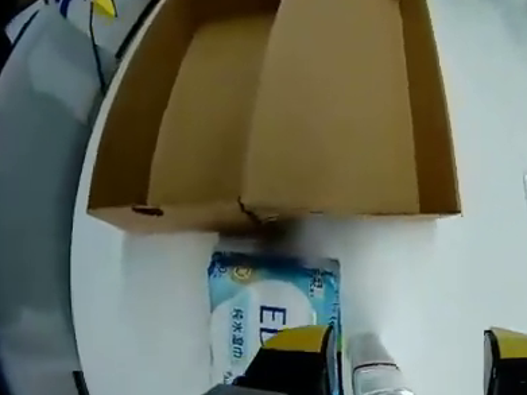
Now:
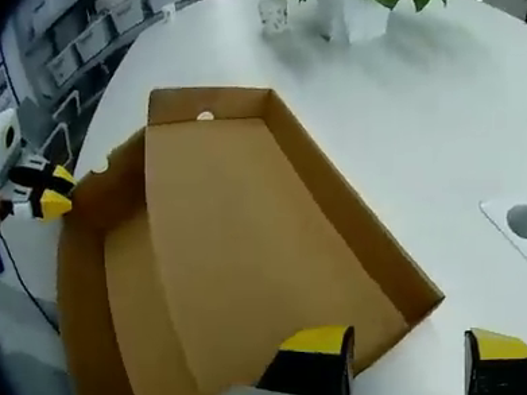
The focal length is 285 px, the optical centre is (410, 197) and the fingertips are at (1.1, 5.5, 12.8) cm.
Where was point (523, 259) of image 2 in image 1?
out of view
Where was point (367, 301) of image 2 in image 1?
[402, 182]
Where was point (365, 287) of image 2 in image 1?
[407, 174]
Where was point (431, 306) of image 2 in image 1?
[445, 212]
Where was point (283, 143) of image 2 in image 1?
[407, 31]
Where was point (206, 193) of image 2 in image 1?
[332, 30]
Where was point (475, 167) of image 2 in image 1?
out of view
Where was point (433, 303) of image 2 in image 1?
[448, 211]
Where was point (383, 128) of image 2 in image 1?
[493, 69]
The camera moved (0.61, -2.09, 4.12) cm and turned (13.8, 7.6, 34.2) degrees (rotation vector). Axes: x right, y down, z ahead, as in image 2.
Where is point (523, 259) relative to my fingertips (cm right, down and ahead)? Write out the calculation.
Match in image 1: out of view, so can't triangulate
Depth by eye: about 25.2 cm
Right of the camera: about 10.8 cm
Down from the camera: about 5.9 cm
From the fingertips = (right, down, depth) - fingertips = (10.8, 5.9, 25.2) - (1.1, 5.5, 12.8) = (9.7, 0.4, 12.4) cm
Would the fingertips close on that exact spot? no
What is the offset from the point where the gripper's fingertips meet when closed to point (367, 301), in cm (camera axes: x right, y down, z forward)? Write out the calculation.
Match in image 1: (402, 182)
Lens distortion: too large to triangulate
Depth by eye: about 20.3 cm
Right of the camera: about -3.2 cm
Down from the camera: about 7.8 cm
From the fingertips = (right, down, depth) - fingertips = (-3.2, 7.8, 20.3) - (1.1, 5.5, 12.8) = (-4.3, 2.3, 7.5) cm
Would the fingertips close on that exact spot? no
